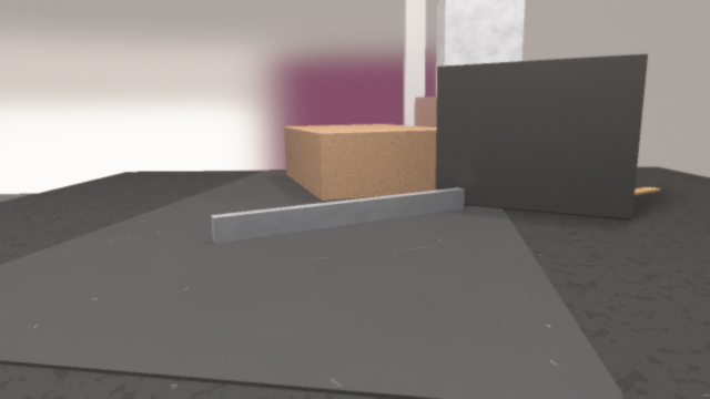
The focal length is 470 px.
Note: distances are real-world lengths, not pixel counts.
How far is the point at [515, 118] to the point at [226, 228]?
~30.8 centimetres

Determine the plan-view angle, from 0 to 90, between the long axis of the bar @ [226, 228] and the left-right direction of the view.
~28 degrees

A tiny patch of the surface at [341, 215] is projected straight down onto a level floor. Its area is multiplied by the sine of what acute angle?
~0 degrees

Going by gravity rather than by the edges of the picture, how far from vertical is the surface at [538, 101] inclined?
~0 degrees

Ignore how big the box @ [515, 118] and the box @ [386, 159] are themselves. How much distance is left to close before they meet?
~0.5 centimetres

